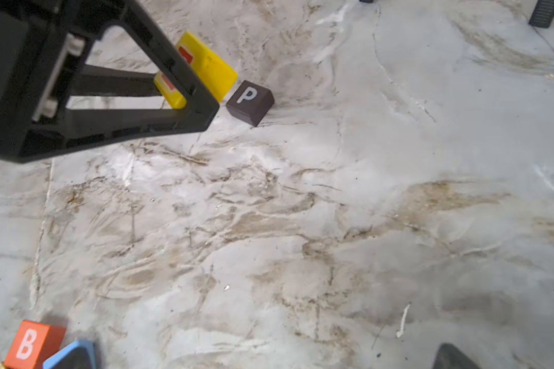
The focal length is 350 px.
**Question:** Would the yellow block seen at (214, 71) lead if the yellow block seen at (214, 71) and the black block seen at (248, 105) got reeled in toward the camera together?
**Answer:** yes

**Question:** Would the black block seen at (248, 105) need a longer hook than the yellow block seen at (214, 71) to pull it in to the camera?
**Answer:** yes

